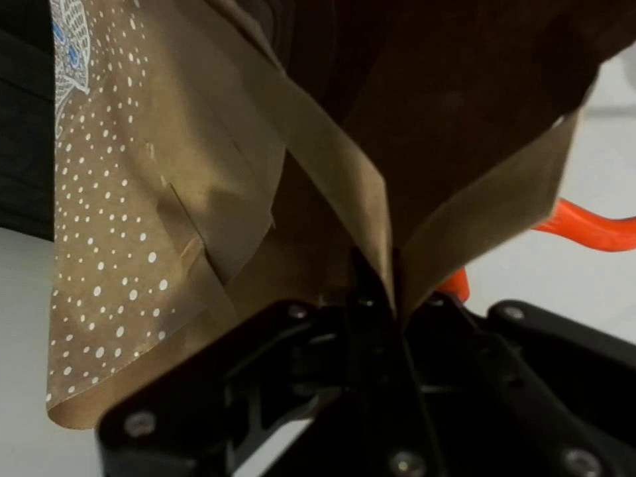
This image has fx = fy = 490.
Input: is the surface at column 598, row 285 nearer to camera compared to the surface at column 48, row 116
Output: yes
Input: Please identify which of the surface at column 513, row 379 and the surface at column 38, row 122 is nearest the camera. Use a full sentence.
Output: Comparing the surface at column 513, row 379 with the surface at column 38, row 122, the nearer to the camera is the surface at column 513, row 379.
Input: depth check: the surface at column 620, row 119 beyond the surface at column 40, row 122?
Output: no
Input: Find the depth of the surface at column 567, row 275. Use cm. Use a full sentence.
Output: The depth at the surface at column 567, row 275 is 54.9 centimetres.
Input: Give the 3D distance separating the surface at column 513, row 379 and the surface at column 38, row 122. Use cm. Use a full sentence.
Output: From the surface at column 513, row 379 to the surface at column 38, row 122 it is 103.6 centimetres.
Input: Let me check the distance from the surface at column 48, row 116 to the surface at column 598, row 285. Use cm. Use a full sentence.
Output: Between the surface at column 48, row 116 and the surface at column 598, row 285, the distance is 94.9 centimetres.
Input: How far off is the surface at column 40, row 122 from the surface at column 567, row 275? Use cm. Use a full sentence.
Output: Measured point to point, the surface at column 567, row 275 and the surface at column 40, row 122 are 93.0 centimetres apart.
